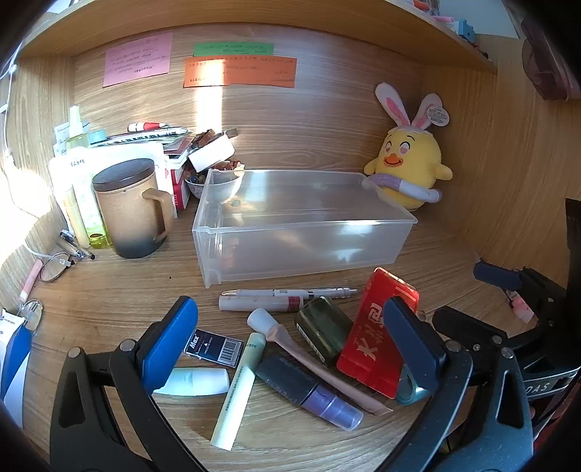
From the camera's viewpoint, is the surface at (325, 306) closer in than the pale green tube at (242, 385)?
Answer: no
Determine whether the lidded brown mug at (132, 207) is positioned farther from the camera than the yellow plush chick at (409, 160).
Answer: no
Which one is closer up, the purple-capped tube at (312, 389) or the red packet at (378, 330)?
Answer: The nearer one is the purple-capped tube.
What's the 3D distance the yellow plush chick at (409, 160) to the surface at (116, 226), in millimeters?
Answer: Just about 475 mm.
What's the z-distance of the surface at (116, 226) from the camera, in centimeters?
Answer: Looks like 21.2 cm.
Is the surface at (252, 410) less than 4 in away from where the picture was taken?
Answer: no
